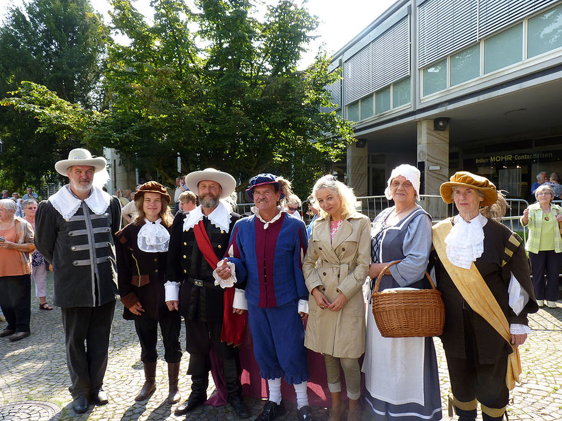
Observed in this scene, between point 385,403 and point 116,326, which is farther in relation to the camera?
point 116,326

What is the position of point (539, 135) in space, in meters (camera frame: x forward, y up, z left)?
(14.50, 2.96, -10.12)

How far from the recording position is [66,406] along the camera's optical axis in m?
3.38

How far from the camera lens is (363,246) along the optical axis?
2814 mm

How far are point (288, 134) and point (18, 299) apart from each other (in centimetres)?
916

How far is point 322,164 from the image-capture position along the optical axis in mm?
13180

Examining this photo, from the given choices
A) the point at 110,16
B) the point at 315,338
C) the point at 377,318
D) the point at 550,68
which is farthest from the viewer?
the point at 110,16

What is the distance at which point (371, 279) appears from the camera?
2898 millimetres

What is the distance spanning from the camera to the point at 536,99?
9.88 meters

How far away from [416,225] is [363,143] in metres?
14.9

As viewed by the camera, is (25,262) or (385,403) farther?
(25,262)

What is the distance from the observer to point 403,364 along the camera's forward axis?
266 cm

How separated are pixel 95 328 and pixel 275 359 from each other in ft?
5.68

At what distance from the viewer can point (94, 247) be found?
3383mm

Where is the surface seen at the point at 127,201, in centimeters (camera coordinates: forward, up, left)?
(1197, 28, 497)

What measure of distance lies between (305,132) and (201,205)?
374 inches

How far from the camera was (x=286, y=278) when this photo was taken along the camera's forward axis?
2994 mm

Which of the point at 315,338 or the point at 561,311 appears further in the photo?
the point at 561,311

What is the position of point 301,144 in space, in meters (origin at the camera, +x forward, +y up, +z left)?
(12.74, 2.26, -0.72)

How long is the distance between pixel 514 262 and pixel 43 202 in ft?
12.2

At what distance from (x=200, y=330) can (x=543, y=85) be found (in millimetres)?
9491

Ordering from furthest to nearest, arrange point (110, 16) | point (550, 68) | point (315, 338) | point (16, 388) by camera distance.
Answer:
point (110, 16) > point (550, 68) > point (16, 388) > point (315, 338)

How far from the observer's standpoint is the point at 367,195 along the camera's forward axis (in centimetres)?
1931
